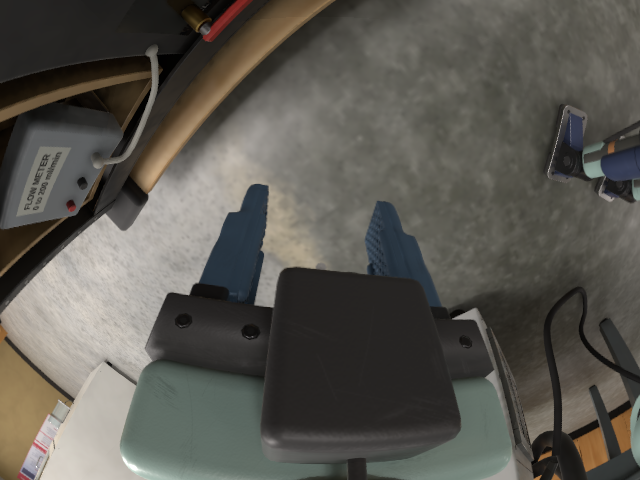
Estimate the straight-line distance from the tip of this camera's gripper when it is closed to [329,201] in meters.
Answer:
0.420

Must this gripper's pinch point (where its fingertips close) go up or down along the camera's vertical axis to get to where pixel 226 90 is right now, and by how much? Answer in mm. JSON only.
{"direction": "up", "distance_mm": 194}

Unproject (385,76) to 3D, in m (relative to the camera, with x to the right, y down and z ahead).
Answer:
(0.112, -0.280, 0.423)

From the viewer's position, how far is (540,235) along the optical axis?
53.9 centimetres

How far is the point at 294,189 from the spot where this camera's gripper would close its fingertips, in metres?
0.422

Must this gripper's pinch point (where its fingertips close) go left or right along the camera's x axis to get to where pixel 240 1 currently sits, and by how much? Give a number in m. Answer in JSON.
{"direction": "left", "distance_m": 0.066}

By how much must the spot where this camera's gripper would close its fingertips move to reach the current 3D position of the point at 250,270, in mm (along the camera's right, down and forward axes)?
(-24, 26, -59)

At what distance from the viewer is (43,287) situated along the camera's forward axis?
1.050 meters

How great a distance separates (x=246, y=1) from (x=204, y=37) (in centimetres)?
4.9

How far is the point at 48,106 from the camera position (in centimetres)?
15.8

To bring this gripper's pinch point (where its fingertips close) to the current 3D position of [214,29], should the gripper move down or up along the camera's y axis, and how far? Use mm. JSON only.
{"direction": "up", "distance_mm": 166}

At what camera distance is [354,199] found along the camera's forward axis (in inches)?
22.16

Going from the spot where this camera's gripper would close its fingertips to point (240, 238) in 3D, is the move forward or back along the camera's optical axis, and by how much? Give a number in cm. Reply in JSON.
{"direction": "back", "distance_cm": 5.0}

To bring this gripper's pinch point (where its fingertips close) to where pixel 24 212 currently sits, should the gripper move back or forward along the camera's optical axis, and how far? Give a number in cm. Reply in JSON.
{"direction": "forward", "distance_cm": 3.5}

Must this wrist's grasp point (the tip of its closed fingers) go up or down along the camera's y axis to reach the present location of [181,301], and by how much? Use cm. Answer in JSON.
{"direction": "down", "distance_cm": 3.1}

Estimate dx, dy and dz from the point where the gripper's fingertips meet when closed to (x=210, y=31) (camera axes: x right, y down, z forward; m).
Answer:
(-0.095, -0.166, 0.029)

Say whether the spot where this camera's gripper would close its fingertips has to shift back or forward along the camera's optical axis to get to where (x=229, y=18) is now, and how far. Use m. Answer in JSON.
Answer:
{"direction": "forward", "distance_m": 0.024}

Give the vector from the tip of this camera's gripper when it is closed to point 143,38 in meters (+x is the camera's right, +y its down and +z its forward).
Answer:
(-0.152, -0.159, 0.010)
